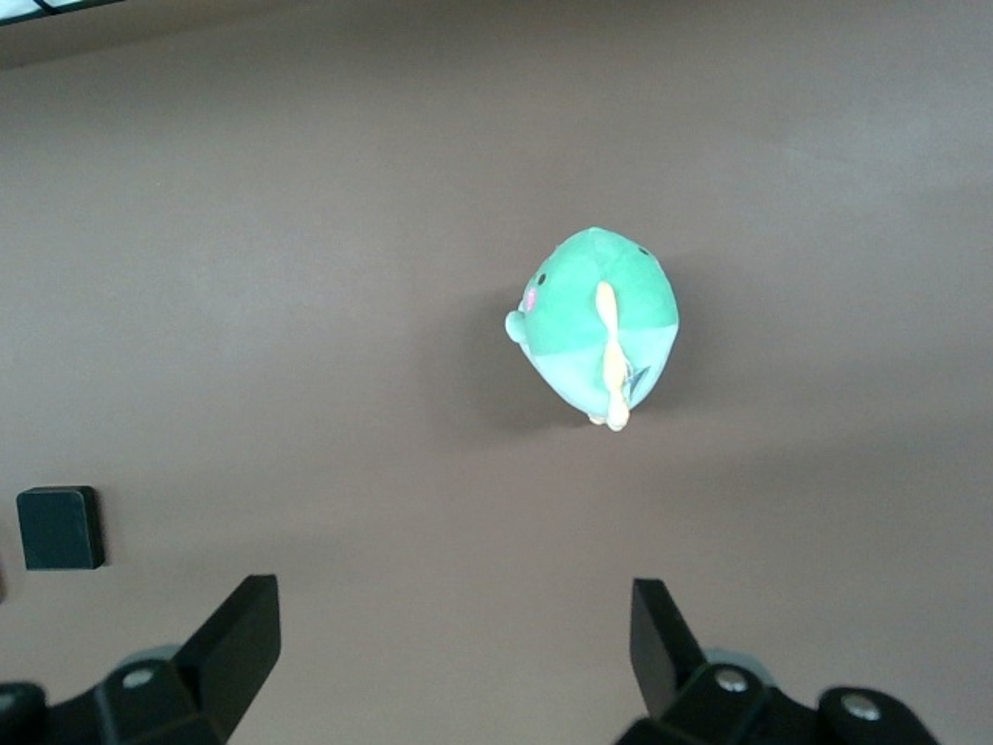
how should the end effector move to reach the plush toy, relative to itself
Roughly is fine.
7 centimetres right, 7 centimetres up and 22 centimetres forward.

